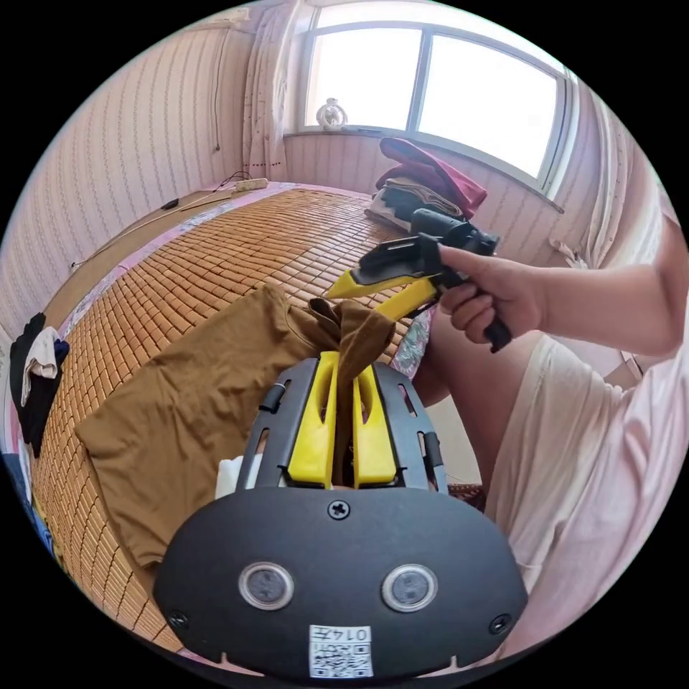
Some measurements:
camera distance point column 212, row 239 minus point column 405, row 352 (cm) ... 17.2
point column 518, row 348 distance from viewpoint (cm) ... 20.4
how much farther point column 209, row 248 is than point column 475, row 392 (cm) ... 20.9
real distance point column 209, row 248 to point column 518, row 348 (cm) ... 72.3
